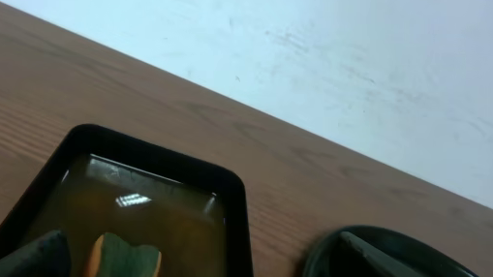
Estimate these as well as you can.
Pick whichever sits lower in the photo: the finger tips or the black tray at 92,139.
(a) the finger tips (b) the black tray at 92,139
a

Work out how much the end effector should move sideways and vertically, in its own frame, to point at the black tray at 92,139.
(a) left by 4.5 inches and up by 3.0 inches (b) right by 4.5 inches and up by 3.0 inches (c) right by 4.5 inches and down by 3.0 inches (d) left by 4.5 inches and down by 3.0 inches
d

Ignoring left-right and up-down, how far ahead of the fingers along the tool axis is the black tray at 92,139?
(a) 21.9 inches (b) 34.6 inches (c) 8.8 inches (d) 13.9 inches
c

